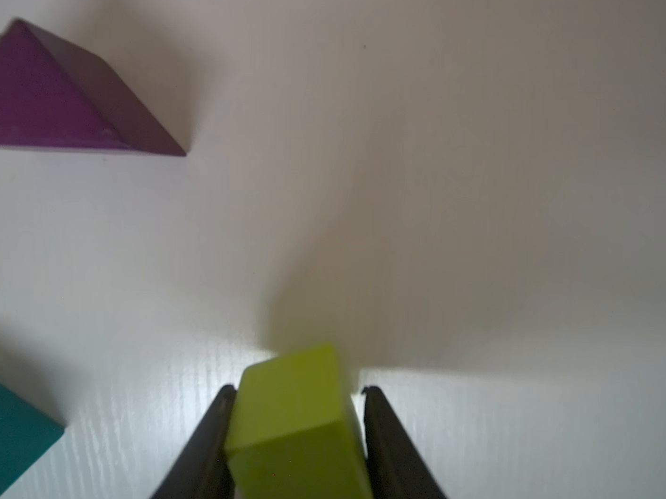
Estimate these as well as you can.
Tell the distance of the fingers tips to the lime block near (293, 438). Something like 27 mm.
